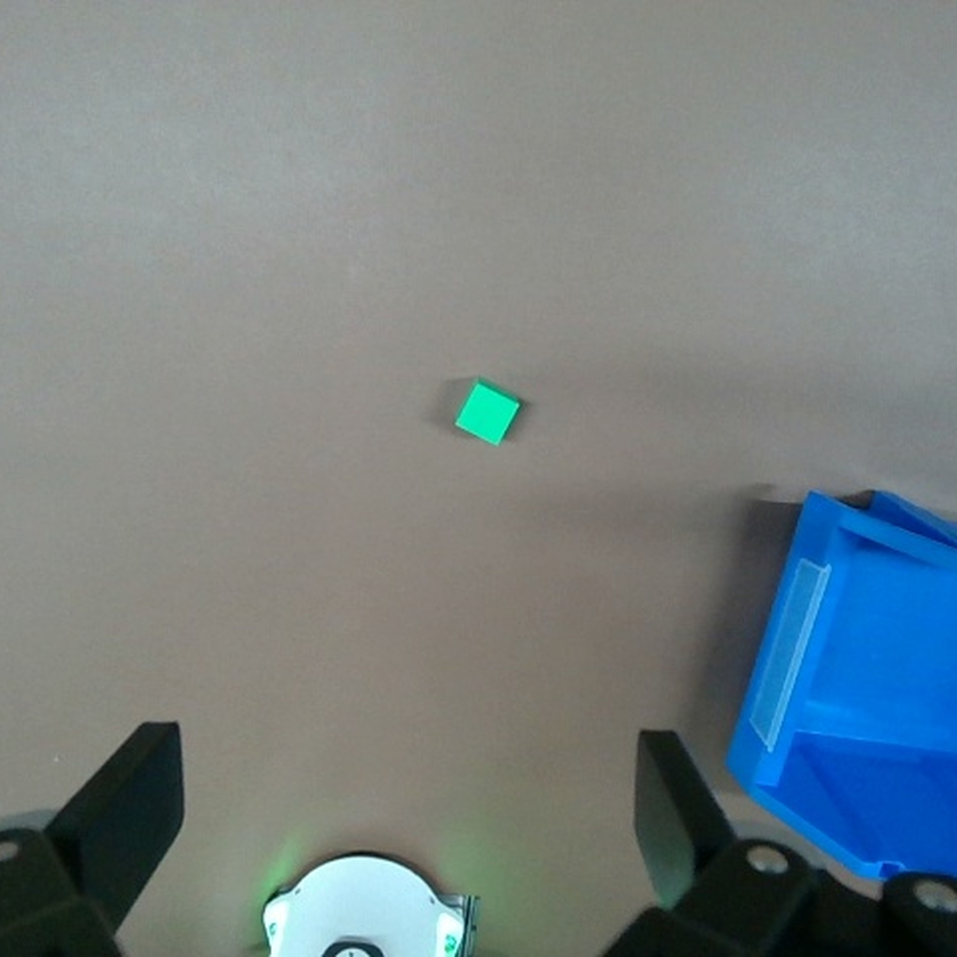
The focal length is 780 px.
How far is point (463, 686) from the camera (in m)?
0.665
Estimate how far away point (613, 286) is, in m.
0.571
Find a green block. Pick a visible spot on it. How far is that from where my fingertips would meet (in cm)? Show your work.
Where the fingertips would meet: pixel (410, 779), depth ≈ 16.4 cm
Green block: pixel (489, 409), depth ≈ 57.5 cm
Ahead = object depth - fingertip depth = 57.5 - 16.4 = 41.1 cm
Right of the fingertips ≈ 3.3 cm
Down from the fingertips ≈ -12.0 cm
Distance = √(ahead² + right² + down²) = √(41.1² + 3.3² + (-12.0)²) = 42.9 cm
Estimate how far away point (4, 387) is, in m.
0.602
